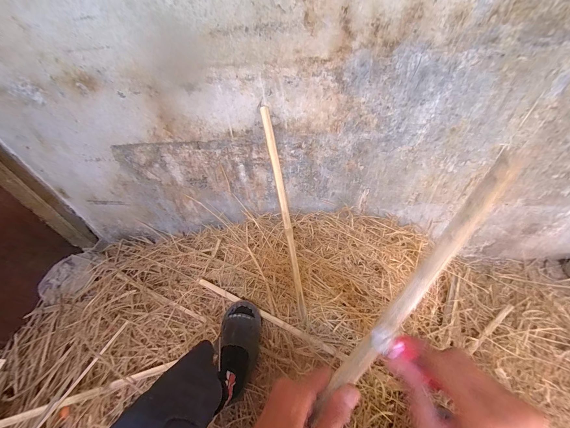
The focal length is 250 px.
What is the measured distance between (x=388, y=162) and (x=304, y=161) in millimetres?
252

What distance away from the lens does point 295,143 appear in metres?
0.738

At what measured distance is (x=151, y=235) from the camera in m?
1.139

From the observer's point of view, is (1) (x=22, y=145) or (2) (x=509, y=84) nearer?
(2) (x=509, y=84)

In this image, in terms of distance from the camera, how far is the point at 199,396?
0.470 m

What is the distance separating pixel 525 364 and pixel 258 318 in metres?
0.822

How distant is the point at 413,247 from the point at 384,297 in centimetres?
19.8

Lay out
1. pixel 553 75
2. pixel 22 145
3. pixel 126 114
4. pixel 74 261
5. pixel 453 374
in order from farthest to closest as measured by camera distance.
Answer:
pixel 74 261, pixel 22 145, pixel 126 114, pixel 553 75, pixel 453 374

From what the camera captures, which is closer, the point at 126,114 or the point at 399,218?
the point at 126,114

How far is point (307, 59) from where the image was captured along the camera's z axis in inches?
22.48

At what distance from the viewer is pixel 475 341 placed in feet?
2.486

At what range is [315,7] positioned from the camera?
50.0cm

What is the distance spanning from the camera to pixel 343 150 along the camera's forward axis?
2.424ft

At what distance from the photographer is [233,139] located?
2.441ft

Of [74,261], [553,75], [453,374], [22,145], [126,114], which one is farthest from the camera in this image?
[74,261]

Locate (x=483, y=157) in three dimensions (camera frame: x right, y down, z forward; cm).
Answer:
(56.2, -16.0, 70.6)

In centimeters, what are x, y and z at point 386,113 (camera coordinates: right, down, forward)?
(26.1, -26.0, 64.3)

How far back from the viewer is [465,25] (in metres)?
0.495

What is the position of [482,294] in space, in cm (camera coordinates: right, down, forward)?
(71.2, 28.9, 89.8)

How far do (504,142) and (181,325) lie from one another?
1126 mm

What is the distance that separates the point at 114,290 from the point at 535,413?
1.136m

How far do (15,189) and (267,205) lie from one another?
83.9cm

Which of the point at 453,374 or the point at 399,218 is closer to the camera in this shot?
the point at 453,374
